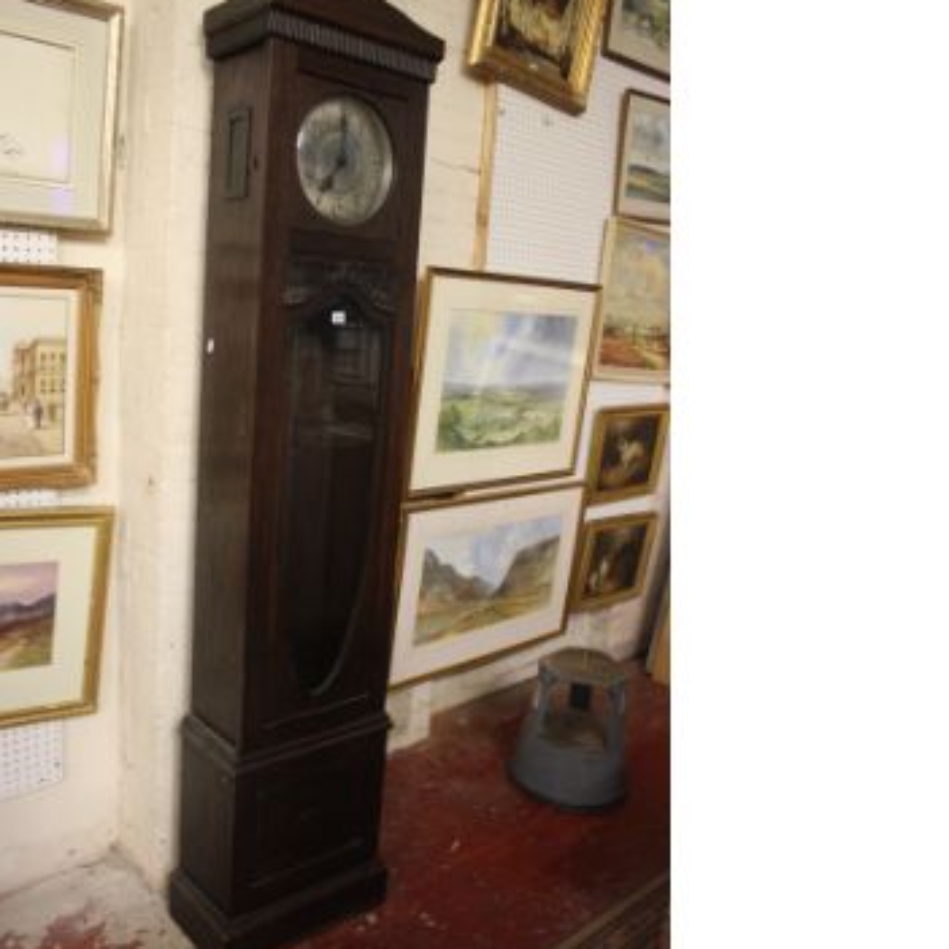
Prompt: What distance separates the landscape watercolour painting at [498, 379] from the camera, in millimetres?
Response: The camera is 2897 mm from the landscape watercolour painting at [498, 379].

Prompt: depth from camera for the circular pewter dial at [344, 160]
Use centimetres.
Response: 205.0 cm.

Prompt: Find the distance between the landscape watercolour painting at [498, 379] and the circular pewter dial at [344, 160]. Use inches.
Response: Around 39.8 in.

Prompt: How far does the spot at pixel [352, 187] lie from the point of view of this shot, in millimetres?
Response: That's 2071 mm.

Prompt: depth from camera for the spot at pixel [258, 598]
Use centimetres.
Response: Roughly 205.6 cm.

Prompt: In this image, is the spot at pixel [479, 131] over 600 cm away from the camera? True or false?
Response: False

